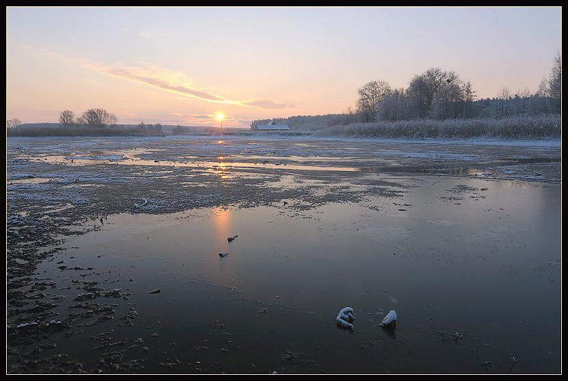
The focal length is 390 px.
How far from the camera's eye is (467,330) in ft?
12.6

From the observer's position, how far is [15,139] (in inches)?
2307

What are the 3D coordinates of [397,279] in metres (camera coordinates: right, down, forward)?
(1.49, 1.17, 5.07)

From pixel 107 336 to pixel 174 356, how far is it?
2.65ft

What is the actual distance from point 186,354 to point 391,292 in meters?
2.50

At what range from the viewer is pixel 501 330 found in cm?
382

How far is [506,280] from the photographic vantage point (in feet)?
16.5

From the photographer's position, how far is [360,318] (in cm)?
406

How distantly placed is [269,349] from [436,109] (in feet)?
258

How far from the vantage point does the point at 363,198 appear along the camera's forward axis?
34.9 ft

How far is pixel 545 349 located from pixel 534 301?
3.44 ft

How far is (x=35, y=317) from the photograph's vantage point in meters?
4.06

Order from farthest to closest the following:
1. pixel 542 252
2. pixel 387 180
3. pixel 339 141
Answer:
1. pixel 339 141
2. pixel 387 180
3. pixel 542 252

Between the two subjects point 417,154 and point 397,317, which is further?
point 417,154

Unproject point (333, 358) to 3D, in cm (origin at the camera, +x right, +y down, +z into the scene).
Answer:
(43, 147, 338)

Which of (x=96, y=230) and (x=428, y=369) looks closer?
(x=428, y=369)

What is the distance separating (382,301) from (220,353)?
1.97 metres

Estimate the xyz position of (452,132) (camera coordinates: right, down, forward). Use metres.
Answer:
(20.01, -6.90, 45.78)

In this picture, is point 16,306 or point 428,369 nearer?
point 428,369

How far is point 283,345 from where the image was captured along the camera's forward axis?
141 inches

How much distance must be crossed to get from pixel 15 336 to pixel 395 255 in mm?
4917

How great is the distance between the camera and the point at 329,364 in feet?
10.8

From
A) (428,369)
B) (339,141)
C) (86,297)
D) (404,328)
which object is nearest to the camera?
(428,369)
